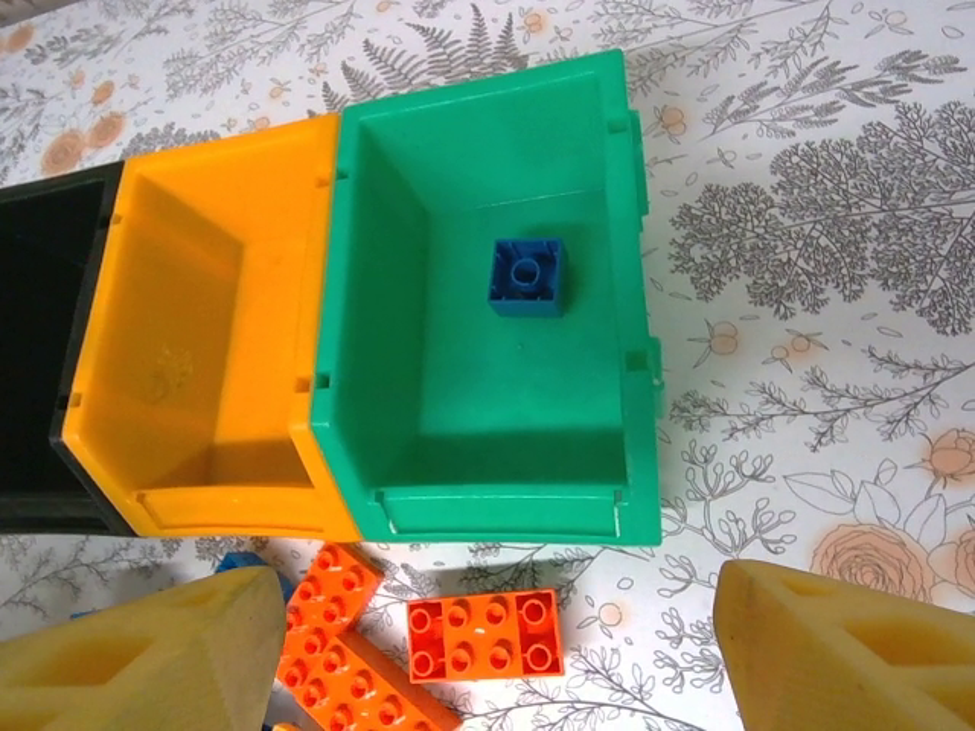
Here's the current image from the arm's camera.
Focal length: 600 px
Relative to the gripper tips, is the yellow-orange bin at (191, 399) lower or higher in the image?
higher
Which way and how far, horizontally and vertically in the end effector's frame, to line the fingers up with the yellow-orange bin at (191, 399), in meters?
left 0.155 m, down 0.073 m
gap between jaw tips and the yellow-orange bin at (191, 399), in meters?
about 0.264 m
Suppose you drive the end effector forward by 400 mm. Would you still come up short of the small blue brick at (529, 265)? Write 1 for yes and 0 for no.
0
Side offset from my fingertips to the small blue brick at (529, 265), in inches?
right 0.7 in
